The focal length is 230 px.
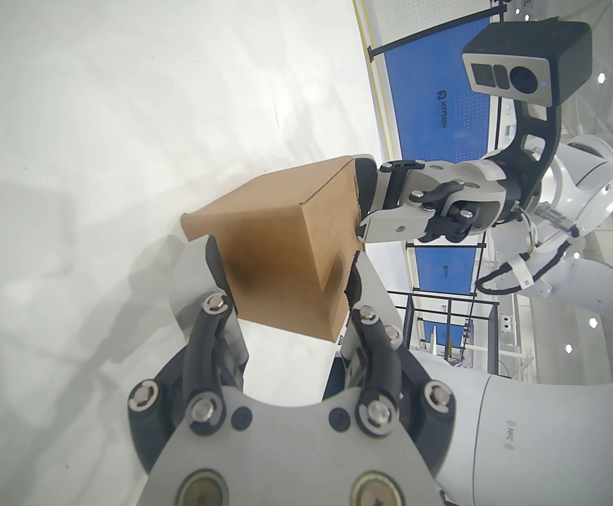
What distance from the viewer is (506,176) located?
17.9cm

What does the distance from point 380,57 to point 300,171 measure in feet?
9.893

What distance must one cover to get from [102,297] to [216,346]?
0.231 ft

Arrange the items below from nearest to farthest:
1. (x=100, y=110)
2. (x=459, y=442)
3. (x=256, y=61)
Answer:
(x=100, y=110) < (x=256, y=61) < (x=459, y=442)

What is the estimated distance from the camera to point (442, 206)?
0.536 feet

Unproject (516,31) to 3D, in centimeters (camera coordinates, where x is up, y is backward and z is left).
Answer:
(13.5, -11.6, -13.4)

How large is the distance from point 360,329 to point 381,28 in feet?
10.195

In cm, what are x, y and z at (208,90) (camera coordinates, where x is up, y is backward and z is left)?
(10.8, -14.5, 5.5)

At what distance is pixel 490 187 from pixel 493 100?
308.9 cm

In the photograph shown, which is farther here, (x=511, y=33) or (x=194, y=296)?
(x=511, y=33)

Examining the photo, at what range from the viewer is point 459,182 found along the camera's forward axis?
174 mm

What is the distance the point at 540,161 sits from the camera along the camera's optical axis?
6.49 inches

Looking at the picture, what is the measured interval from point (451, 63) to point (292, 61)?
9.363ft

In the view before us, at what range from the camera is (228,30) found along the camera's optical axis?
154mm

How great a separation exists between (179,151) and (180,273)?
79 millimetres

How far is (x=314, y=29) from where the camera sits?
25.5 centimetres

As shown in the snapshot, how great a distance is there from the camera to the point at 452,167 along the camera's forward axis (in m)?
0.195

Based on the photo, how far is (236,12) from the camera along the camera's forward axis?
15.9 cm

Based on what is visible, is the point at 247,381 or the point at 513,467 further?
the point at 513,467

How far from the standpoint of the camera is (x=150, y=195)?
119 mm

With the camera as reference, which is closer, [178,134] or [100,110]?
[100,110]

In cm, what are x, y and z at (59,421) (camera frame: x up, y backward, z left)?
(-7.1, -8.8, 10.1)

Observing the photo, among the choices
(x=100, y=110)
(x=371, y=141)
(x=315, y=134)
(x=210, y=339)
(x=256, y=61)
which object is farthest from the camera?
(x=371, y=141)
